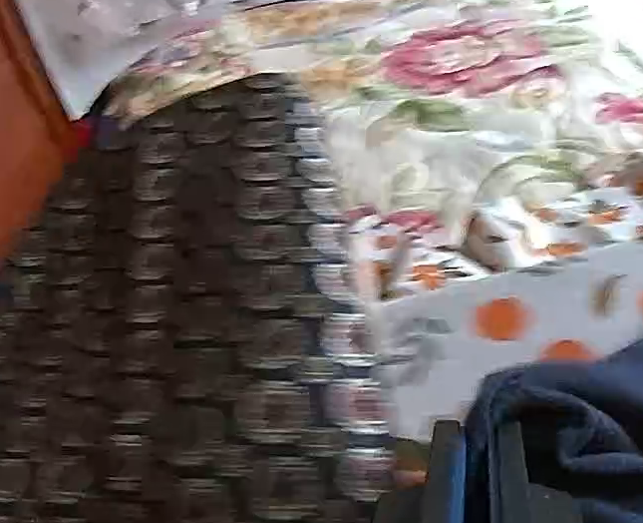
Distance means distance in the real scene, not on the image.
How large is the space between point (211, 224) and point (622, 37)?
0.837m

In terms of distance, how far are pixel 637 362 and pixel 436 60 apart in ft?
2.522

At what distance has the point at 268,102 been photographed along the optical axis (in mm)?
224

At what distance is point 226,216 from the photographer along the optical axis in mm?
188

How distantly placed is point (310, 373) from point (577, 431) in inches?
2.47

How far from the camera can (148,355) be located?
16.4 cm

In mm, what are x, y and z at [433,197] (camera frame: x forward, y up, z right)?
(629, 67, 114)

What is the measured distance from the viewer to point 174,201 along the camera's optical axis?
7.99 inches

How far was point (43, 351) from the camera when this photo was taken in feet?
0.609

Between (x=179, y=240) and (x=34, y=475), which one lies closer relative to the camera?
(x=34, y=475)

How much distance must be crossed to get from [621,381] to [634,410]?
12mm

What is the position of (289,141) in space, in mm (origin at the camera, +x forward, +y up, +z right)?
(208, 40, -12)

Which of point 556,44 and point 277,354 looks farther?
point 556,44

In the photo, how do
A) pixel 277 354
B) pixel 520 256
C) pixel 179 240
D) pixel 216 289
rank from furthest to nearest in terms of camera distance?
pixel 520 256 → pixel 179 240 → pixel 216 289 → pixel 277 354

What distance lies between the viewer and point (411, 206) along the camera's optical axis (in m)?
0.629

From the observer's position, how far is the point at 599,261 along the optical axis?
0.211 metres

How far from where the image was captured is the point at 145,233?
200 mm

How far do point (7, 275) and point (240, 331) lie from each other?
0.130 m

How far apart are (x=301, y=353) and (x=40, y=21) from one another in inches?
70.42

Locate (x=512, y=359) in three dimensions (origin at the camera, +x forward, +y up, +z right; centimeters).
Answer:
(19.3, -3.2, 6.2)

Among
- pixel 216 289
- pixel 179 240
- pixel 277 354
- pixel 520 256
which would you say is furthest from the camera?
pixel 520 256

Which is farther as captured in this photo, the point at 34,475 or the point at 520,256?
the point at 520,256

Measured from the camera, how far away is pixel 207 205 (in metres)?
0.195
